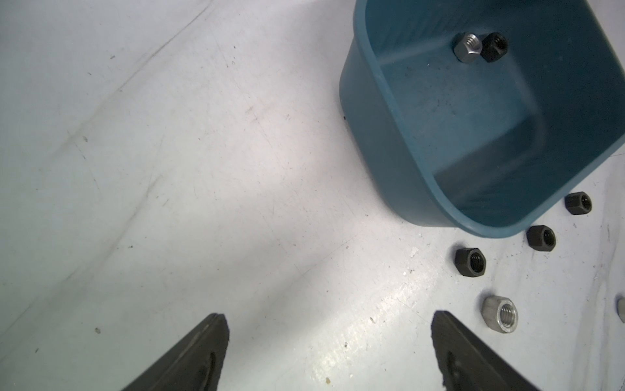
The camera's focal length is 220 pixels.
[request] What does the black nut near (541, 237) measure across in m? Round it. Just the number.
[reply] 0.03
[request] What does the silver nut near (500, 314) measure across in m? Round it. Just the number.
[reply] 0.03
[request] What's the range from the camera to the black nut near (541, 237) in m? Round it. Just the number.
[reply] 0.21
